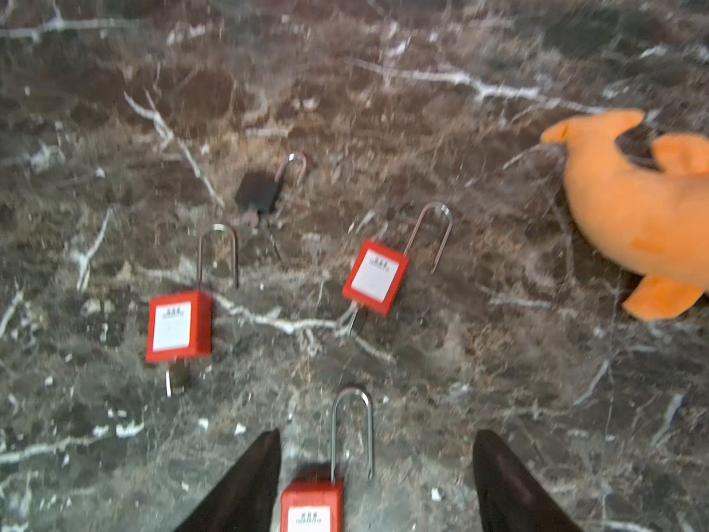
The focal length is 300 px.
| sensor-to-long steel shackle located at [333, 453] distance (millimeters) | 215 |
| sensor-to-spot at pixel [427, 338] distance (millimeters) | 233 |
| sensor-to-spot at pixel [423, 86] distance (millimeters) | 297 |
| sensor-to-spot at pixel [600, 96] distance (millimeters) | 275 |
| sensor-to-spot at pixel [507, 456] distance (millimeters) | 71 |
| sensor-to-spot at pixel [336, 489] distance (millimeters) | 201 |
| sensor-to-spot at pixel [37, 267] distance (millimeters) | 284 |
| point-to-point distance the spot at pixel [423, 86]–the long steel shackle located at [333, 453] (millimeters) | 316 |
